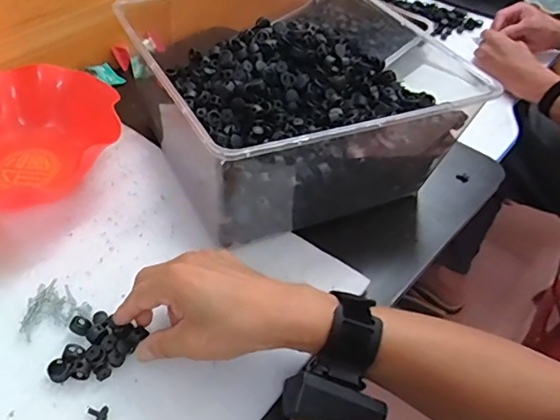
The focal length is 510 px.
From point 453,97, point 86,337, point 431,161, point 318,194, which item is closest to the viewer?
point 86,337

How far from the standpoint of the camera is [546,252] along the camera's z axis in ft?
5.477

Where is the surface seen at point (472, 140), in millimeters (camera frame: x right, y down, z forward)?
(361, -135, 1023)

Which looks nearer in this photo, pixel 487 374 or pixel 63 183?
pixel 487 374

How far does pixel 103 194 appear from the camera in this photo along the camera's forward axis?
541mm

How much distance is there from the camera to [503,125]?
95.5cm

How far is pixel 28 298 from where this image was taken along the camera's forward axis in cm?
43.7

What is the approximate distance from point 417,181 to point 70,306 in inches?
15.13

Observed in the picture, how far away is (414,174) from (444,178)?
0.086 meters

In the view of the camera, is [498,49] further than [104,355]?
Yes

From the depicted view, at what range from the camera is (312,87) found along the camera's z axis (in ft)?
1.919

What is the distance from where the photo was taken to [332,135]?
1.375 feet

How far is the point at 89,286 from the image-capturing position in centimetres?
45.9

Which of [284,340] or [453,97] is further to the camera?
[453,97]

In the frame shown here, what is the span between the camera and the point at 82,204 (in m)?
0.528

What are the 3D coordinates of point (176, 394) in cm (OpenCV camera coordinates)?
(-8.3, 14.5, 40.4)

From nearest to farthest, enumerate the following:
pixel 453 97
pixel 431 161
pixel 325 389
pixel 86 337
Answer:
pixel 325 389 → pixel 86 337 → pixel 431 161 → pixel 453 97

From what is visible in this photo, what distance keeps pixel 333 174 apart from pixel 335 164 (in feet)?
0.036

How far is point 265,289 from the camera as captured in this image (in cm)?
39.1

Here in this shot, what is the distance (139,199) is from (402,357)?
307 millimetres

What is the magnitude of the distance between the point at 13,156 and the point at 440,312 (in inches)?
44.56

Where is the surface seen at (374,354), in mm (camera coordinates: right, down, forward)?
(66, 103, 385)

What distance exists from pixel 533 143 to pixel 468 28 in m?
0.316
